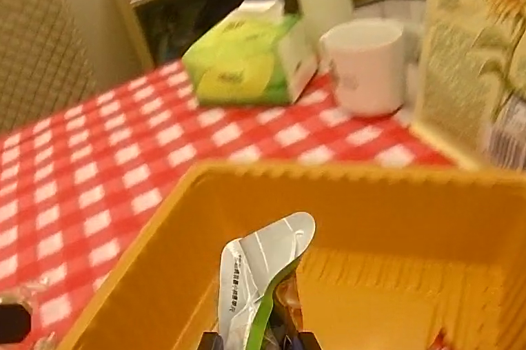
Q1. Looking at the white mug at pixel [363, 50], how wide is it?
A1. 7.6cm.

